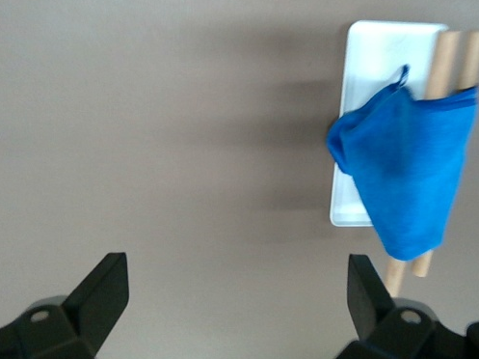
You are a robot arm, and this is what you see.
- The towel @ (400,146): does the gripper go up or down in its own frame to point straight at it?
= up
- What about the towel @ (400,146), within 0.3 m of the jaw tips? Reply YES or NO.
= YES
